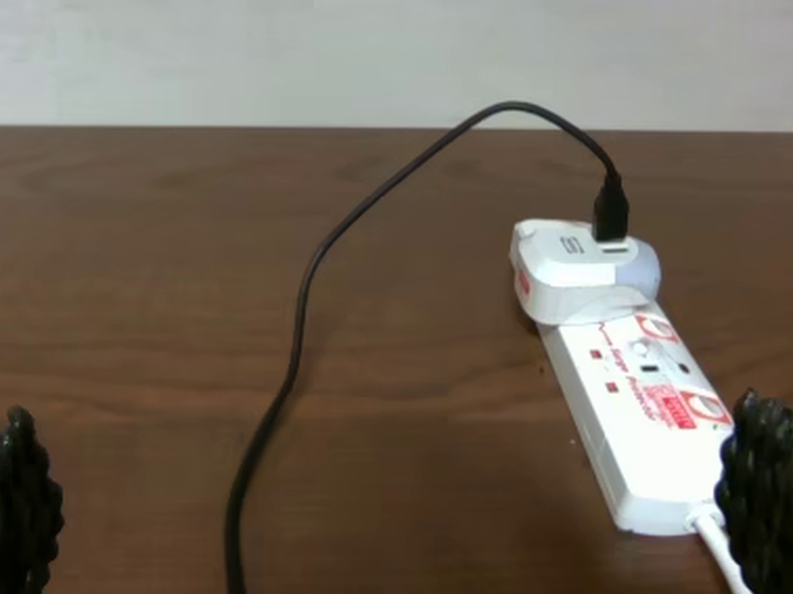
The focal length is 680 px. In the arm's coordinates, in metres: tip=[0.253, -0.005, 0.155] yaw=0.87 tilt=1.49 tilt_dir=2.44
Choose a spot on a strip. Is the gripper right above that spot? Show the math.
Strip: at (632, 408)
Spot straight below the gripper: below the image
Offset right in the image ≈ 0.114 m
Offset up in the image ≈ 0.159 m
Image right, in the arm's axes = (cos(yaw), sin(yaw)) = (cos(0.87), sin(0.87)) = (0.645, 0.764)
Image up, in the arm's axes = (-sin(yaw), cos(yaw)) = (-0.764, 0.645)
Move = offset right × image right + offset up × image up = 0.114 × (0.645, 0.764) + 0.159 × (-0.764, 0.645) = (-0.048, 0.190) m
Goal = tip + move = (0.253, -0.005) + (-0.048, 0.190) = (0.205, 0.185) m
Length of the move = √((-0.048)² + 0.190²) = 0.196 m
Lined up (within 0.02 m)? 0.196 ≥ 0.02, so no
